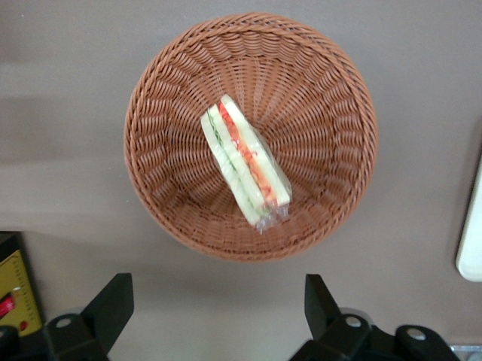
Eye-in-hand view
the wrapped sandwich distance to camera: 0.29 metres
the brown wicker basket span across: 0.29 metres
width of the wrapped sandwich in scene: 0.06 metres
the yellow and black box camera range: 0.44 metres
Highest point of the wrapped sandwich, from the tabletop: 0.13 metres
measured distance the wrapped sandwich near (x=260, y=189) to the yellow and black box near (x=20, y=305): 0.42 metres
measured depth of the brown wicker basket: 0.36 metres
